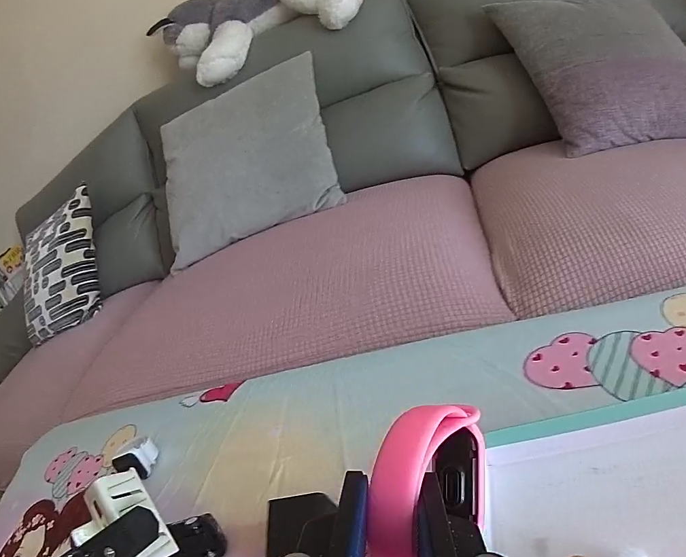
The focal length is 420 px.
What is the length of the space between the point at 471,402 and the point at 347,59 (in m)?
0.86

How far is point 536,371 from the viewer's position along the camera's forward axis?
0.895 ft

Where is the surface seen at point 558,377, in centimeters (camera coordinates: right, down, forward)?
(15.0, 6.4, 25.8)

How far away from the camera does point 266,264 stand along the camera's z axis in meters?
0.66

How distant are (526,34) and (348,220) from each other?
0.52 m

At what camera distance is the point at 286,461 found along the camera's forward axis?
0.29 metres

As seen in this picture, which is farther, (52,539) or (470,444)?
(52,539)

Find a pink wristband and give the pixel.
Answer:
[402,493]

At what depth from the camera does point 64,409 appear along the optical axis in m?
0.62

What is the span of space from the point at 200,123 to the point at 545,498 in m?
0.95

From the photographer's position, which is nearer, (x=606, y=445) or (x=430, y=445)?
(x=430, y=445)

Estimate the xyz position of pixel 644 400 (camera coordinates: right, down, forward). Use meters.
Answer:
(0.166, 0.059, 0.180)

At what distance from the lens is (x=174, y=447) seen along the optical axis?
366mm

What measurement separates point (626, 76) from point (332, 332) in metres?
0.69

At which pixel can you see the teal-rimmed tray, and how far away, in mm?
(616, 415), 187 mm

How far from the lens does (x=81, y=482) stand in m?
0.37

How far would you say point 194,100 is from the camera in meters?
0.97

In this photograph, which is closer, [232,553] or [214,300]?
[232,553]

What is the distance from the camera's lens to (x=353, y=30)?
2.839ft
